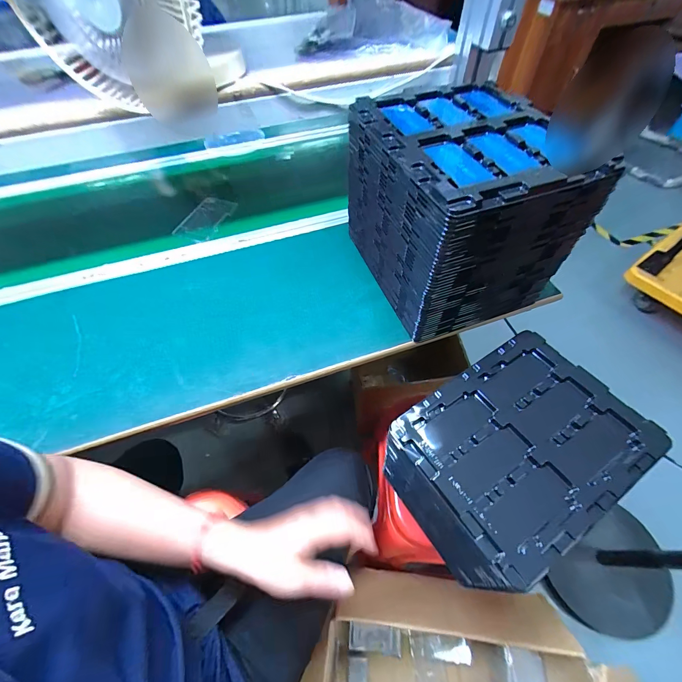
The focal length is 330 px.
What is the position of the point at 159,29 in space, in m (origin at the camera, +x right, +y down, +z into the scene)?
(-0.226, -0.388, 0.409)

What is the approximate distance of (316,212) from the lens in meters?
0.661

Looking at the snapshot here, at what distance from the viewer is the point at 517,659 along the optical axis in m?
0.756

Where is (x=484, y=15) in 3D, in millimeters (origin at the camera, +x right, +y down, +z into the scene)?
(196, -442, 446)

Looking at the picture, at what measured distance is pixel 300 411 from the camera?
113.9 centimetres

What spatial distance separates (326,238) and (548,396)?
0.455 metres

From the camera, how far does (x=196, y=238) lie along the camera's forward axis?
2.114 feet

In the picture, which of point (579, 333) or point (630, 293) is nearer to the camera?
point (630, 293)

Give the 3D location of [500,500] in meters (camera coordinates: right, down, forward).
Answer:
(0.189, 0.188, 0.388)

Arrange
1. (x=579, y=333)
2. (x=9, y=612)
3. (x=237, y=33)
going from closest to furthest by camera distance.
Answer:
(x=9, y=612) → (x=237, y=33) → (x=579, y=333)

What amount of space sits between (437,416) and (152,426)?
382mm

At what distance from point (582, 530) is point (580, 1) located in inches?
96.59

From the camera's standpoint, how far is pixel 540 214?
0.358 meters

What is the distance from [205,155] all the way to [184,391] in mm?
637

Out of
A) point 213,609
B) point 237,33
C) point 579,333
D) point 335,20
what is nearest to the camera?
point 213,609

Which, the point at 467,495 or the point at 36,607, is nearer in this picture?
the point at 36,607

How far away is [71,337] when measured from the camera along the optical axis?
0.511m

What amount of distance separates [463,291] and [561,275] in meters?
1.497

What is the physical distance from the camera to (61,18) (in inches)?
15.00

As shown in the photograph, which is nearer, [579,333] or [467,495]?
[467,495]

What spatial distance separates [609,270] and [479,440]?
150.6 cm

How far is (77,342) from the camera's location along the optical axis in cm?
50.9

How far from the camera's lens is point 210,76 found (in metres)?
0.487
